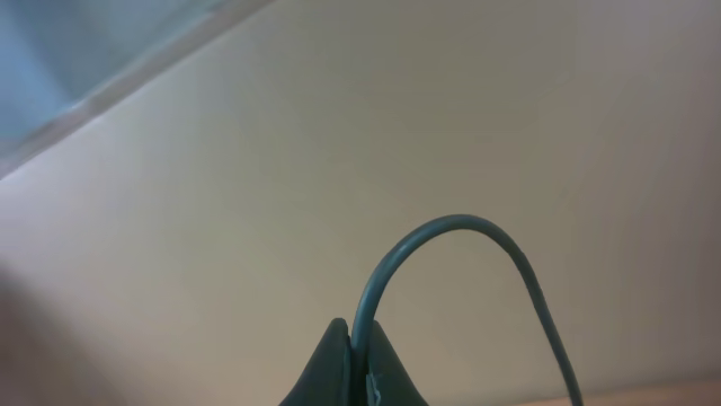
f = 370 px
[request] Depth-wise, which is further back, the spot at pixel (706, 68) or the spot at pixel (579, 285)?
[reply] The spot at pixel (579, 285)
[request] Estimate the distance from the camera to the spot at pixel (505, 74). No need to be exact.
[reply] 460 mm
[request] Camera-to-spot at pixel (620, 308) range? No need to be exact.
[reply] 538 mm
[request] Which is the closer of the two, the spot at pixel (118, 157) or the spot at pixel (270, 368)?
[reply] The spot at pixel (118, 157)
[request] Please tell me the depth of the spot at pixel (68, 196) as seen from the camera. No need to be exact.
[reply] 720 mm
[request] Measure the spot at pixel (579, 285) to the spot at pixel (706, 68), straight line. No need to be exact.
[reply] 312 mm
